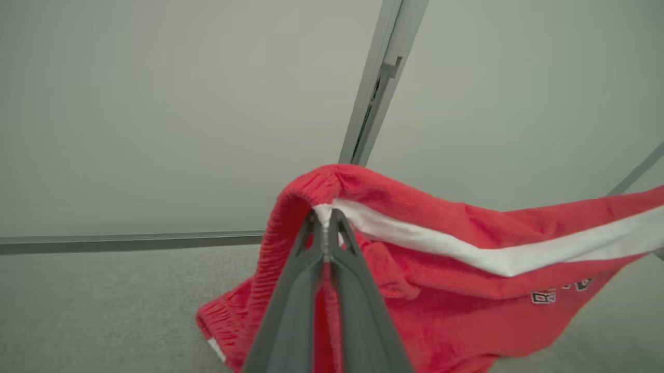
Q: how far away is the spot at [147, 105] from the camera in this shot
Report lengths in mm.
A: 333 mm.
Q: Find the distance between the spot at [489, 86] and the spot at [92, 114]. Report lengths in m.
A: 0.625 m.
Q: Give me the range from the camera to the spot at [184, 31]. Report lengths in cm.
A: 29.5 cm.
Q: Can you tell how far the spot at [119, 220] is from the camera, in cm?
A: 42.5 cm.
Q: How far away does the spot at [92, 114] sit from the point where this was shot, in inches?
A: 12.6 in.
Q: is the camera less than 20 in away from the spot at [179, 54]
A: Yes.
